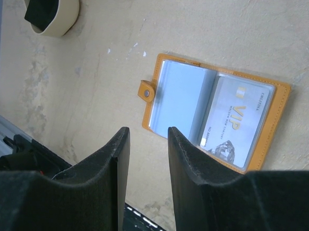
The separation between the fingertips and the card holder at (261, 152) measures one hundred thirty-eight millimetres.
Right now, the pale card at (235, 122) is one hundred twenty-eight millimetres from the gripper tips.
